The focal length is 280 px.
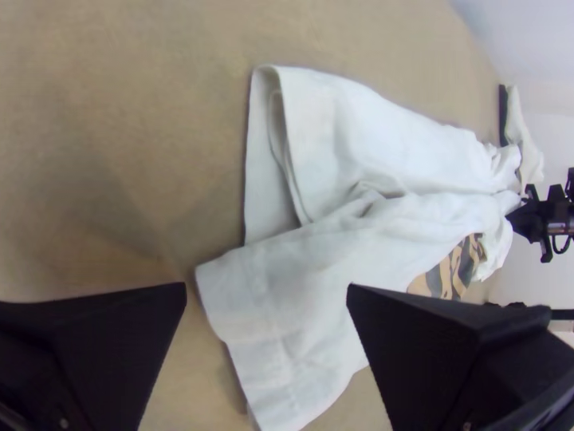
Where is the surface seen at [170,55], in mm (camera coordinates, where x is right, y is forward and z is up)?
(-52, 102, 74)

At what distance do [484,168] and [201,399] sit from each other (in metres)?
0.411

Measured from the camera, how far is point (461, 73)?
0.311 metres

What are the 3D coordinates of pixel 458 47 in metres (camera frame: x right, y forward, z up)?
(0.271, 0.307, 0.259)

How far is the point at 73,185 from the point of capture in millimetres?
87

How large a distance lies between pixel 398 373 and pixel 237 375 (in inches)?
4.47

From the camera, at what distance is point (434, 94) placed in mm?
248

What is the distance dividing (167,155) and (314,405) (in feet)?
0.571

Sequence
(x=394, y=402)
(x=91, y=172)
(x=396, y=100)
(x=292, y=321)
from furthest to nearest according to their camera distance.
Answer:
1. (x=396, y=100)
2. (x=292, y=321)
3. (x=91, y=172)
4. (x=394, y=402)

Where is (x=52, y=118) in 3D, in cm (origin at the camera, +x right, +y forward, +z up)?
(-9.4, 7.6, 4.1)

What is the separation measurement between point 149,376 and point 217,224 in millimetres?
76

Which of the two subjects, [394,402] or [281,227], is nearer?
[394,402]

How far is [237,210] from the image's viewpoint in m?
0.134

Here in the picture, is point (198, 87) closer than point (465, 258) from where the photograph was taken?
Yes

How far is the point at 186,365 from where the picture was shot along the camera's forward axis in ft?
0.417

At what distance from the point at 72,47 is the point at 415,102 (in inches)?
10.30

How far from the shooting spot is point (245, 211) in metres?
0.136

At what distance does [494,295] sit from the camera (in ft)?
2.376

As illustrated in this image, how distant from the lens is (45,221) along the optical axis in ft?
0.264

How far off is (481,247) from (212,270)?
377 millimetres

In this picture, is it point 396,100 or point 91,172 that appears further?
point 396,100

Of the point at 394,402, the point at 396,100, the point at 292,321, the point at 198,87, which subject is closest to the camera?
the point at 394,402

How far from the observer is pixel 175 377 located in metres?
0.124
